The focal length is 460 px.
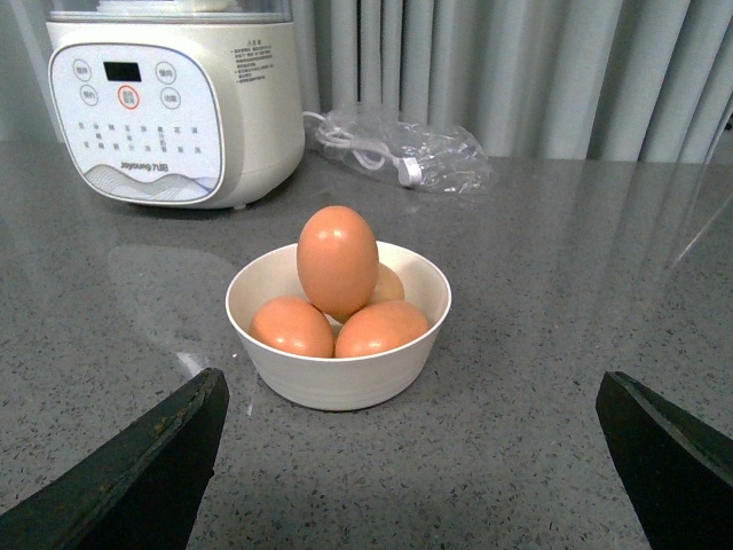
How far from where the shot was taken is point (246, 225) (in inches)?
16.82

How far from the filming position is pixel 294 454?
0.211 m

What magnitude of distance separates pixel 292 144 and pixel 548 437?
380 mm

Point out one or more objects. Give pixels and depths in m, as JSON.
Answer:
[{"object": "egg", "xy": [337, 261], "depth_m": 0.224}, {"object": "white bowl", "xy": [333, 384], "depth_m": 0.208}]

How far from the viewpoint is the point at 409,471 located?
204 mm

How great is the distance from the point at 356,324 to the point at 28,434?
16.8 centimetres

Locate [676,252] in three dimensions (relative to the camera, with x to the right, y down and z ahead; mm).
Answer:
(269, -24, 393)

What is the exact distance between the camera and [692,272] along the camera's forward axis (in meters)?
0.363

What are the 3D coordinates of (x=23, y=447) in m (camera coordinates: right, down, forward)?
(-0.162, 0.079, 0.213)

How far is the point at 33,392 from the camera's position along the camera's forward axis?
243 mm

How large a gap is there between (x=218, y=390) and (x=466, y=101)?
62.5 centimetres

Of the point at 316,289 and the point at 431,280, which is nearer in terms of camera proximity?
the point at 316,289

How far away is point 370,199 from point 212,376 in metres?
0.410

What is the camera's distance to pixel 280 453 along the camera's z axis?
0.211 m

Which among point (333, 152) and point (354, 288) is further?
point (333, 152)

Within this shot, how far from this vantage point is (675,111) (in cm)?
59.6

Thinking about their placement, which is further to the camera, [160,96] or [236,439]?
[160,96]

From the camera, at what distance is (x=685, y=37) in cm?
55.1
